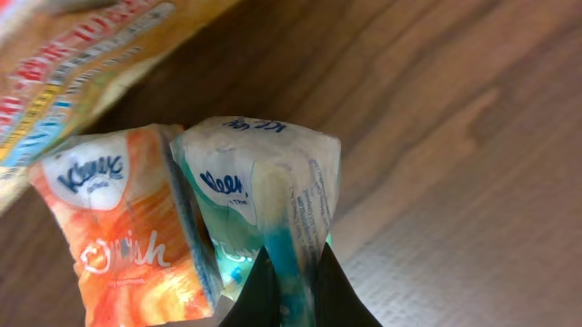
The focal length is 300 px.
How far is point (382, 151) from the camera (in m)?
0.132
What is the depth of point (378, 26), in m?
0.124
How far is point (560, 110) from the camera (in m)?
0.131
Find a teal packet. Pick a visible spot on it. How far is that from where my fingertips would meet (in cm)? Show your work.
Where the fingertips would meet: at (287, 270), depth ~ 9.5 cm
Teal packet: at (259, 164), depth ~ 7.7 cm
Forward = object depth - fingertip depth = 7.7 - 9.5 = -1.8 cm
Right of the fingertips ~ -0.7 cm
Down from the fingertips ~ -3.4 cm
Total distance = sqrt(forward**2 + right**2 + down**2) = sqrt((-1.8)**2 + (-0.7)**2 + (-3.4)**2) = 3.9 cm
